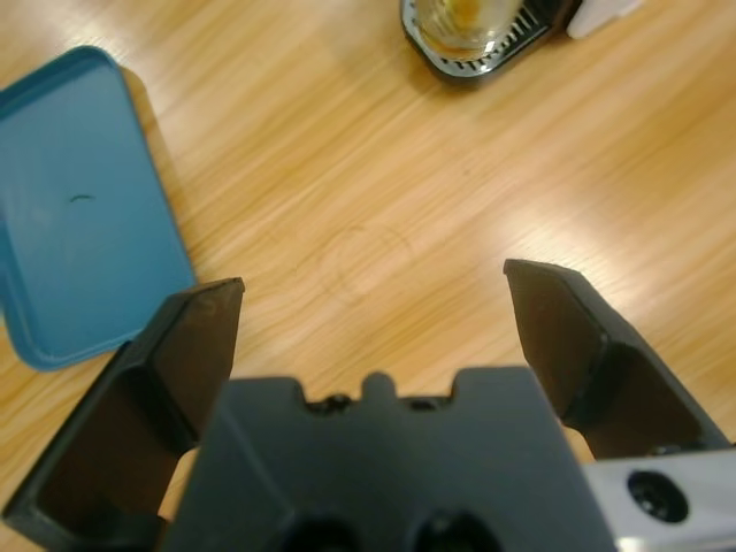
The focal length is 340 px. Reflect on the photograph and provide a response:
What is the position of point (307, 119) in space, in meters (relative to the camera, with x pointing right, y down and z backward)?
(-0.051, -0.134, -0.255)

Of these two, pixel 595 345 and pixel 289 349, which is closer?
pixel 595 345

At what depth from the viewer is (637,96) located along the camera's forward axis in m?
0.235

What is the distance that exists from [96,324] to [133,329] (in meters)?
0.034

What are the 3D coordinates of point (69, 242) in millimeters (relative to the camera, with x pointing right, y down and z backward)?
(-247, -45, -273)

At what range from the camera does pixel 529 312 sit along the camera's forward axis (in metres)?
0.106

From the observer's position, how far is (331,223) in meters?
0.256

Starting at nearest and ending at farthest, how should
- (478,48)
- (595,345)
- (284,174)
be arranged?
(595,345) < (478,48) < (284,174)

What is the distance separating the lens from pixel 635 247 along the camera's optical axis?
239 mm

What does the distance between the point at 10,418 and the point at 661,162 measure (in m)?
0.554

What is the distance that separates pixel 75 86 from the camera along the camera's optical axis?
267 millimetres

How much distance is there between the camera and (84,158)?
0.269 m

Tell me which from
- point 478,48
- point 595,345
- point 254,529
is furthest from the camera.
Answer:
point 478,48

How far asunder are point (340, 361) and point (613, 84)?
0.911 feet

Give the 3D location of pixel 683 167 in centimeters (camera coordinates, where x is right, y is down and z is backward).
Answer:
(21.5, -9.1, -23.4)

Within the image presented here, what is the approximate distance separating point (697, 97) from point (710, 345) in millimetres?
175

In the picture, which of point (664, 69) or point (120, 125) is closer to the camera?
point (664, 69)

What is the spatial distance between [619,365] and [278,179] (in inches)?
9.71

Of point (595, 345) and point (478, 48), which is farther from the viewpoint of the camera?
point (478, 48)

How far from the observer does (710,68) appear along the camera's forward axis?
0.753ft

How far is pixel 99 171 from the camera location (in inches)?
10.55

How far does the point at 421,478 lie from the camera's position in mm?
43
